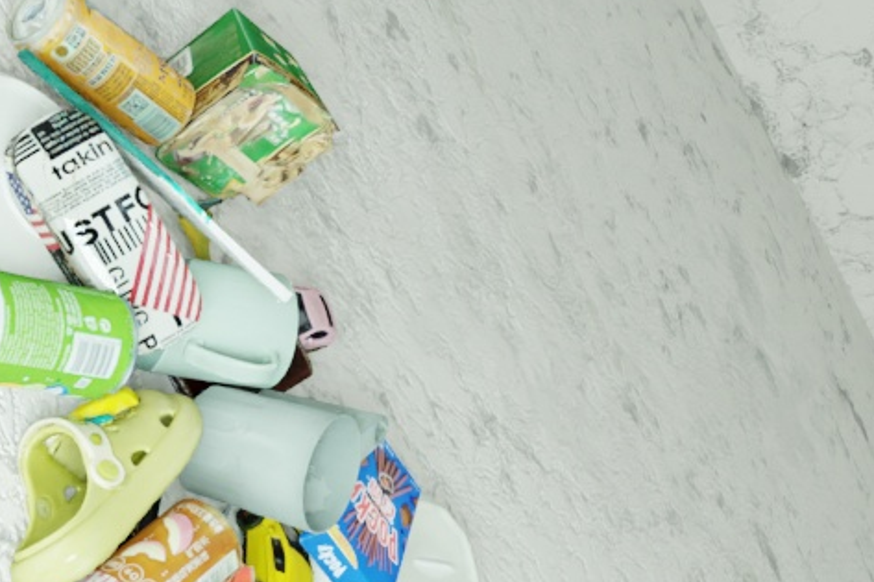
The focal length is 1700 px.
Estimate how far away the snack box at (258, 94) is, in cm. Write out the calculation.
Edge pixels: (178, 51), (288, 183)
True size ≈ 13.6 cm
Apparent size = √((288 − 178)² + (183 − 51)²) = 172 px
Distance from the camera = focal length × true size ÷ apparent size = 1700 × 13.6 ÷ 172 = 134.4 cm
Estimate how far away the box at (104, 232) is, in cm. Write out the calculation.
Edge pixels: (34, 124), (176, 339)
True size ≈ 16.4 cm
Apparent size = √((176 − 34)² + (339 − 124)²) = 258 px
Distance from the camera = focal length × true size ÷ apparent size = 1700 × 16.4 ÷ 258 = 108.1 cm
